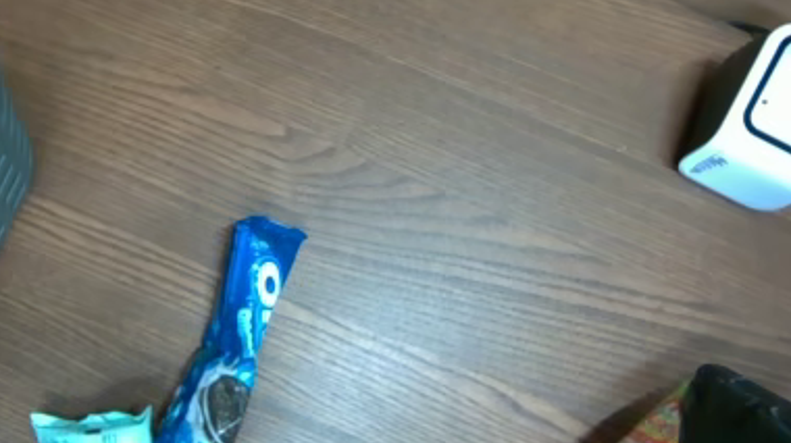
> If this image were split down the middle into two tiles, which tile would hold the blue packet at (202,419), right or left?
left
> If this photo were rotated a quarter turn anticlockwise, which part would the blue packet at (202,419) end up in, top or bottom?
bottom
